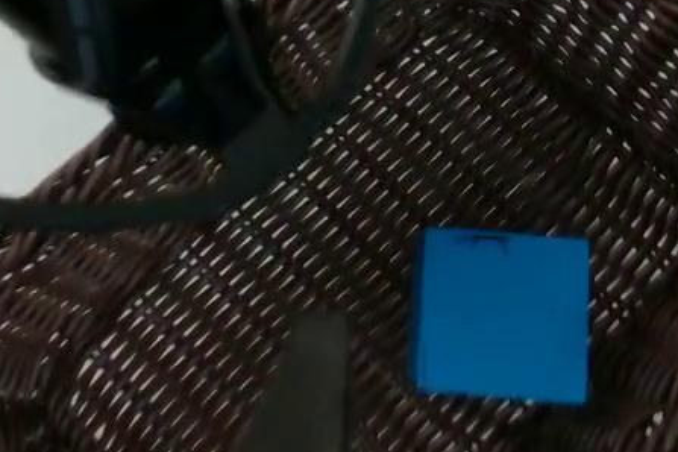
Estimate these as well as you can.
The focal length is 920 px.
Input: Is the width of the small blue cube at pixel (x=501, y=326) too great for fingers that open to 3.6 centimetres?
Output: yes
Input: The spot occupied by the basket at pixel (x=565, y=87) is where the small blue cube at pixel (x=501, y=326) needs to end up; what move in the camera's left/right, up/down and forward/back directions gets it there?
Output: right by 4.7 centimetres, up by 8.9 centimetres, forward by 8.5 centimetres
